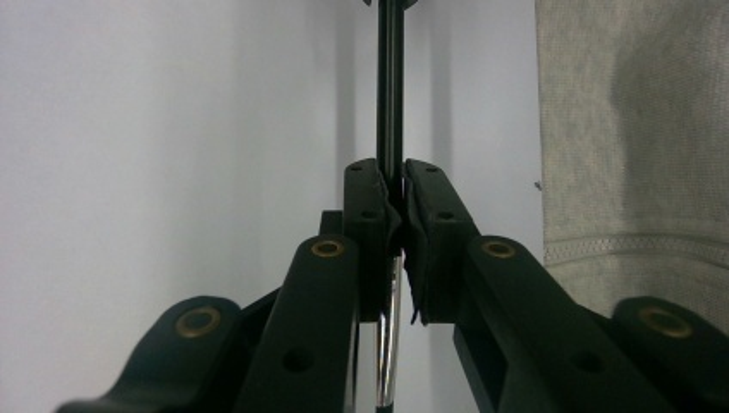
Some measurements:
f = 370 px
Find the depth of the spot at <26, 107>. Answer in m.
0.155 meters
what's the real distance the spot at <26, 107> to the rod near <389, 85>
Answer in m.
0.160 meters
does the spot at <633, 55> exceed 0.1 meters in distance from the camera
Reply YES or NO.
YES
